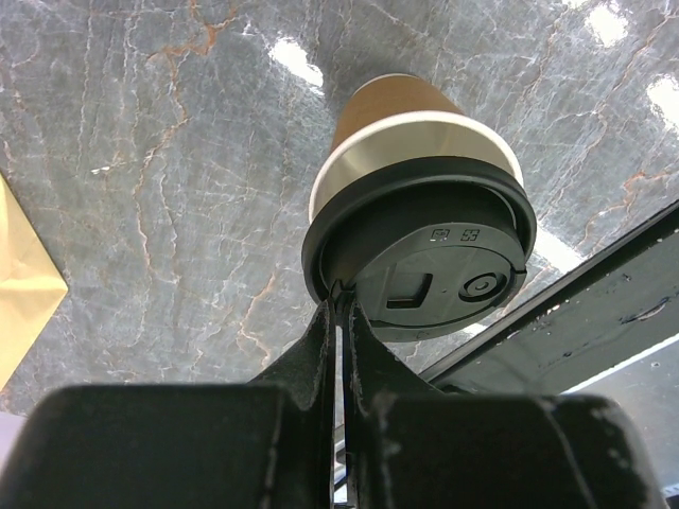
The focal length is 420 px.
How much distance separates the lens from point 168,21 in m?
0.206

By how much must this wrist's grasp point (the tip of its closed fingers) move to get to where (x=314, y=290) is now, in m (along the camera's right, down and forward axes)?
(-0.010, -0.006, 0.009)

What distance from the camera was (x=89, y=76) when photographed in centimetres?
22.3

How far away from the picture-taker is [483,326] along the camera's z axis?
366 mm

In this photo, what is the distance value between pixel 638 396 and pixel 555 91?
0.373 m

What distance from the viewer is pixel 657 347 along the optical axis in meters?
0.383

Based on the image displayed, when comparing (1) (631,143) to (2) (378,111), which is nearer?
(2) (378,111)

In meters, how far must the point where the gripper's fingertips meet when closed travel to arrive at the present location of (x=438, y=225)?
0.047

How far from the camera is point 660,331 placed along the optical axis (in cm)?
36.8

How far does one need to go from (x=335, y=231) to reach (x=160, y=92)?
157mm

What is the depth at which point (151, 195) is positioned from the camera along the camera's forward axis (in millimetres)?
273

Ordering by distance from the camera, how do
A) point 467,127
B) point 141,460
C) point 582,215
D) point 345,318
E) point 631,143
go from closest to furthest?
point 141,460, point 345,318, point 467,127, point 631,143, point 582,215

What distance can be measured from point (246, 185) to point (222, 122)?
0.141 feet

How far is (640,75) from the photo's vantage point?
226 millimetres

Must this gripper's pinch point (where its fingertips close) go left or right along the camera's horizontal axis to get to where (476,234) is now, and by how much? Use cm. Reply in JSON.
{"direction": "right", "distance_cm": 4.3}

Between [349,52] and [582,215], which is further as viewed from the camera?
[582,215]

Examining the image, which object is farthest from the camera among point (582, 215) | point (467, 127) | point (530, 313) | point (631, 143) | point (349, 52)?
point (530, 313)

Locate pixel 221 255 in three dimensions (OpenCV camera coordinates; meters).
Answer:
(-0.092, -0.001, 0.307)

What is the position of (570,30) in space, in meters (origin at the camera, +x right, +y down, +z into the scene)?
(0.115, -0.116, 0.211)

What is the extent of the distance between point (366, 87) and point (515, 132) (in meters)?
0.095

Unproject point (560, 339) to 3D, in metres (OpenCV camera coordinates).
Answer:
(0.195, 0.076, 0.375)

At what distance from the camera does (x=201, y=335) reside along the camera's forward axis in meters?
0.368

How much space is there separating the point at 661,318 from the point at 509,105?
0.257 m

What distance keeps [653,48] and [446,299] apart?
0.614 feet

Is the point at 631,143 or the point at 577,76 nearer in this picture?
the point at 577,76

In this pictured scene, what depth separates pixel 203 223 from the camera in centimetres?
28.8

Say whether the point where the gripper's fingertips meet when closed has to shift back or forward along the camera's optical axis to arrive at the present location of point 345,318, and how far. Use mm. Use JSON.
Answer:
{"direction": "back", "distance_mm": 27}
